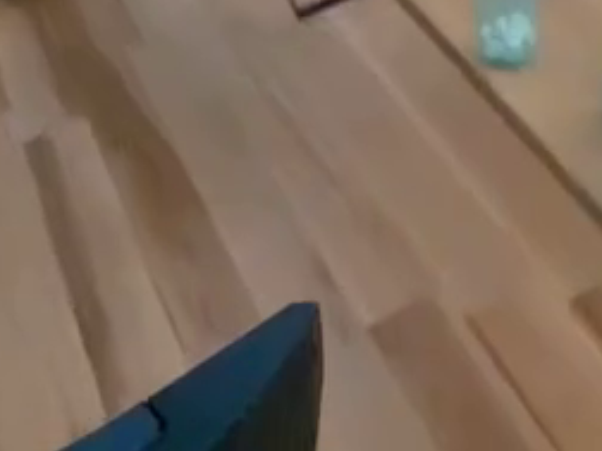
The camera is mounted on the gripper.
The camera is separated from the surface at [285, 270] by 43.6 cm.
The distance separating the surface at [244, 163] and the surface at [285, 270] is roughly 8.8 cm.
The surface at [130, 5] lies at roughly 61.7 cm from the camera.
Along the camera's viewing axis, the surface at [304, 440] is 9.5 cm out.
